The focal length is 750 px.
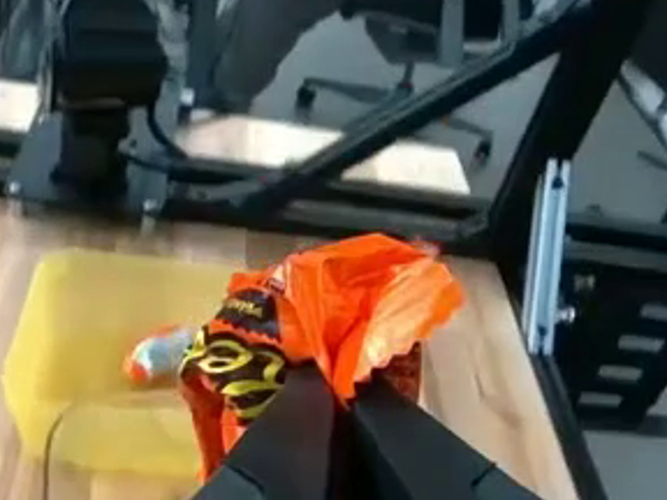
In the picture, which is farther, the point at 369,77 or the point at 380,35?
the point at 369,77

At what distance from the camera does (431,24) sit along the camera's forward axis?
206.0cm

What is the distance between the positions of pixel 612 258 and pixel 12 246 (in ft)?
1.711

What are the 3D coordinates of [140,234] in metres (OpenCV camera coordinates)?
(-0.160, -0.012, 0.608)

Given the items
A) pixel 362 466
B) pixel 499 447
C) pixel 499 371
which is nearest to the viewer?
pixel 362 466

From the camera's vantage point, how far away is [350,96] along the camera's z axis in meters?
2.448

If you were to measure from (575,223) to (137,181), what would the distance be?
0.406 meters

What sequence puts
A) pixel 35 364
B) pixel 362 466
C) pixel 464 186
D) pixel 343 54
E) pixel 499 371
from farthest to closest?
pixel 343 54, pixel 464 186, pixel 499 371, pixel 35 364, pixel 362 466

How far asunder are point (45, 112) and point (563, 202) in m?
0.459

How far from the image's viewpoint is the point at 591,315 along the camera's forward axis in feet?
2.381

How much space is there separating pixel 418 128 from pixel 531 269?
0.498 ft

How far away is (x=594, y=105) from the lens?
23.30 inches

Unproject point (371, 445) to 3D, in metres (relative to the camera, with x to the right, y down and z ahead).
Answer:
(0.004, 0.021, 0.082)

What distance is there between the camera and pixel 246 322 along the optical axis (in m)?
0.114

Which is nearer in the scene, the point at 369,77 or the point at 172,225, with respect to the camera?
the point at 172,225

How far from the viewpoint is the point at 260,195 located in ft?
2.062

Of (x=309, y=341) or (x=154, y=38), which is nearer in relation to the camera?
(x=309, y=341)

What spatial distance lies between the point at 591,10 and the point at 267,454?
1.764 feet

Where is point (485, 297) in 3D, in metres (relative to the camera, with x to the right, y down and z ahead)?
(0.127, 0.041, 0.651)

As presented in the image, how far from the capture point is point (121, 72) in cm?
54.4

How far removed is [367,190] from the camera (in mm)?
693

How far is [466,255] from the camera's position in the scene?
0.682 metres

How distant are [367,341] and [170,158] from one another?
573 mm
